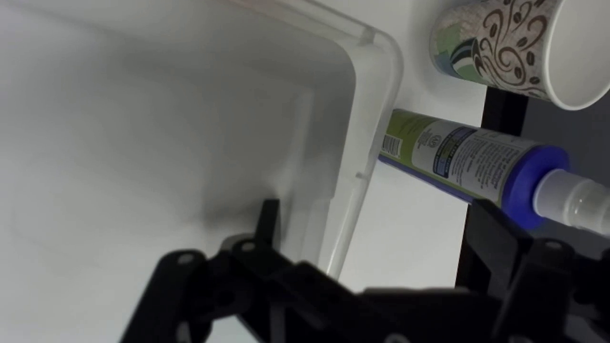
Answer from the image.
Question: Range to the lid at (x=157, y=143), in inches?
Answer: 5.4

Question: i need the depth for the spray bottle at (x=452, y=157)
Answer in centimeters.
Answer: 22.8

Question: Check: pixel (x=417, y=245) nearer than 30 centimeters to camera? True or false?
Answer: False.

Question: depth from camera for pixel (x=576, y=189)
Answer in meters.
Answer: 0.177

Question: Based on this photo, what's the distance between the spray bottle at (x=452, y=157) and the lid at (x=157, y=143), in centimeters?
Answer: 17.9

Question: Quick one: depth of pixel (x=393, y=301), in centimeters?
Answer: 9.2

